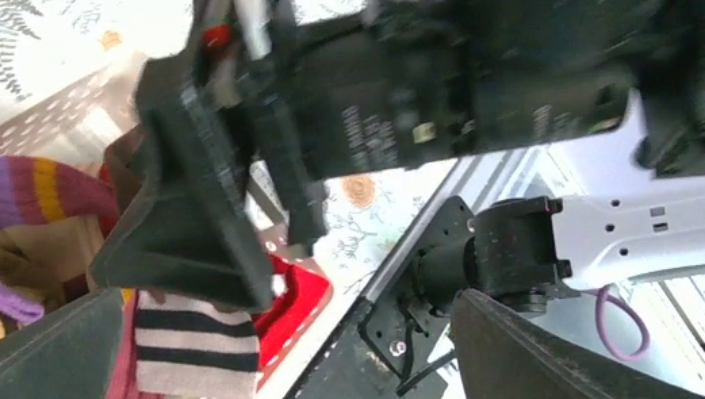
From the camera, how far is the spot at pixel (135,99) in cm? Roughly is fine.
The depth of the spot at pixel (135,99) is 15 cm.

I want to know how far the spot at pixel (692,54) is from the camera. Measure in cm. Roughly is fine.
The spot at pixel (692,54) appears at a camera distance of 17 cm.

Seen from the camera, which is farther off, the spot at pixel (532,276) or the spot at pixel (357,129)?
Looking at the spot at pixel (532,276) and the spot at pixel (357,129), the one further back is the spot at pixel (532,276).

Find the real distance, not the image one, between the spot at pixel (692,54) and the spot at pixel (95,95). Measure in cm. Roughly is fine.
A string stretched from the spot at pixel (692,54) to the spot at pixel (95,95) would measure 32 cm.

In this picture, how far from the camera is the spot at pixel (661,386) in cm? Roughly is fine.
The spot at pixel (661,386) lies at roughly 9 cm from the camera.

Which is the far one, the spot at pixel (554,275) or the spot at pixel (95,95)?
Seen from the camera, of the spot at pixel (554,275) and the spot at pixel (95,95) the further one is the spot at pixel (554,275).

